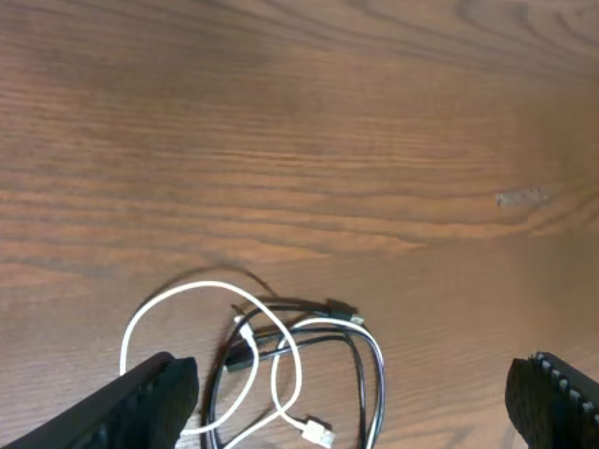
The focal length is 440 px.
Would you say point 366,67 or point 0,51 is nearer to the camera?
point 0,51

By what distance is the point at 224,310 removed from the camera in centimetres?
35.3

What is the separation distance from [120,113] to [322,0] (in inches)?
8.36

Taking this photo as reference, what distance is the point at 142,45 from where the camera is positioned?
35.6cm

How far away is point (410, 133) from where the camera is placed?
43.1 centimetres

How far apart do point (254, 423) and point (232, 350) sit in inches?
2.37

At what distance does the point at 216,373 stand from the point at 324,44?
0.298 m

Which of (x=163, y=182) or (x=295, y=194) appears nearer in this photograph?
(x=163, y=182)

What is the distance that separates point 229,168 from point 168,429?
288 millimetres

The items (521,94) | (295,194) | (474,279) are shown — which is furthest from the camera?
(521,94)

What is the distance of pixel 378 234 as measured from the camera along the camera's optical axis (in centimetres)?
40.6

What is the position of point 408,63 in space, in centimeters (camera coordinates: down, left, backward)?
(-16.5, -11.2, -44.1)

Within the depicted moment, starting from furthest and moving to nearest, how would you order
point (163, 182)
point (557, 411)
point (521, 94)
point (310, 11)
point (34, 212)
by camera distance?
point (521, 94) → point (310, 11) → point (163, 182) → point (34, 212) → point (557, 411)

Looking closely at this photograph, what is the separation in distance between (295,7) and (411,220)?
0.224 meters

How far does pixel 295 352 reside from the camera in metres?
0.338

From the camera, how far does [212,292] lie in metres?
0.351

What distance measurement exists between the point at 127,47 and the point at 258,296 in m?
0.215

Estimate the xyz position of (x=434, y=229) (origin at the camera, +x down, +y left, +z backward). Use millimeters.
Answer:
(5, -134, -428)

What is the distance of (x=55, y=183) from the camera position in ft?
1.068

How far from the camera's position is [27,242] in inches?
12.45

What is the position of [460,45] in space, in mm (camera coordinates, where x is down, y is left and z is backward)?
(-198, -178, -468)

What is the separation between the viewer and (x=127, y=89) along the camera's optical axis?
0.349 metres

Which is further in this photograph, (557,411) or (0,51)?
(0,51)
